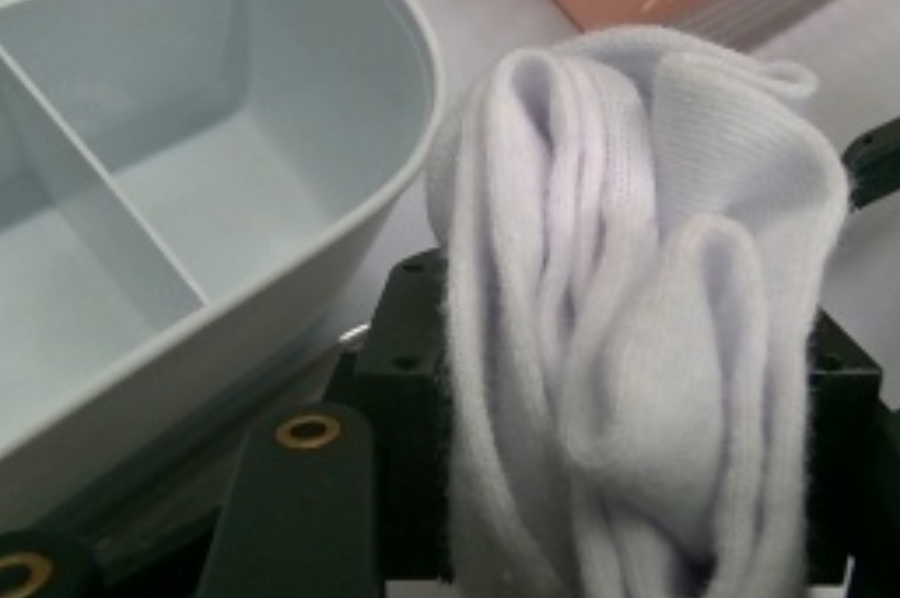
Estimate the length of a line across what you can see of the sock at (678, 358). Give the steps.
True size ≈ 3.4 cm
Edges: (445, 346), (806, 366)
Size in pixels = √((806 − 445)² + (366 − 346)²) = 362 px
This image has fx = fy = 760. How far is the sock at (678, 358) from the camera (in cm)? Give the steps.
Distance = focal length × true size / size in pixels = 760 × 3.4 / 362 = 7.1 cm
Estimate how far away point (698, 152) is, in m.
0.079
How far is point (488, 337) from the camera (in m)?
0.075
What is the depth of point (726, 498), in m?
0.067
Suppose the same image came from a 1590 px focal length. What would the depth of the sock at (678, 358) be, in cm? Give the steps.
Distance = focal length × true size / size in pixels = 1590 × 3.4 / 362 = 14.9 cm
